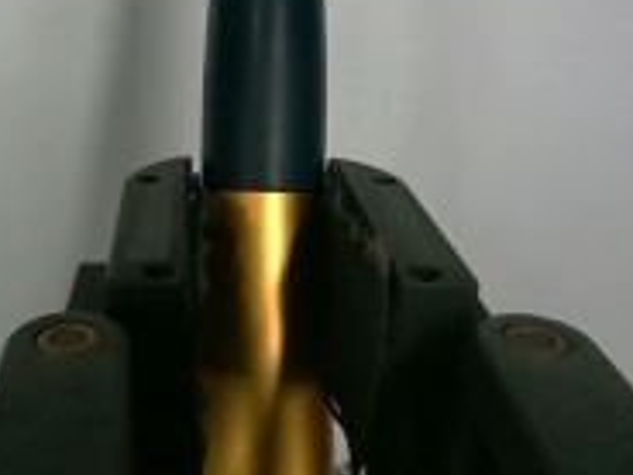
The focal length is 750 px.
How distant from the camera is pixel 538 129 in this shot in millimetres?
186

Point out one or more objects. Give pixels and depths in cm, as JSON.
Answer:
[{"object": "makeup brush", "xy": [263, 60], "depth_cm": 8.4}]

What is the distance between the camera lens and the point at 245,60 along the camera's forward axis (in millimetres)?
84

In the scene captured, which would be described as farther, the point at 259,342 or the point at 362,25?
the point at 362,25

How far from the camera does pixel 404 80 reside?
0.184 m

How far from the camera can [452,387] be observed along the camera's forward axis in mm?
77

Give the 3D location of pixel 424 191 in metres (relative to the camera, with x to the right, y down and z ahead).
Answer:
(0.025, -0.011, 0.186)

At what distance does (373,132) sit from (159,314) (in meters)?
0.121

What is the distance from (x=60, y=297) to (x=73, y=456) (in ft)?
0.454

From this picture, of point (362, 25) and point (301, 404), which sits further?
point (362, 25)

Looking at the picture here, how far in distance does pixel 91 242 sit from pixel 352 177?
112 millimetres

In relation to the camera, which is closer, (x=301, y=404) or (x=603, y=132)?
(x=301, y=404)

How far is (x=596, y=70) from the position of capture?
0.610 feet

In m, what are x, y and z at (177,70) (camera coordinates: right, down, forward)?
(-0.035, -0.042, 0.182)

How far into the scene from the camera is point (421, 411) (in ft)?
0.254

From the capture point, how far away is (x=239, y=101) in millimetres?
84

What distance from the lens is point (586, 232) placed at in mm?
189

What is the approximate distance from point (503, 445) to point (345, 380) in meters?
0.021
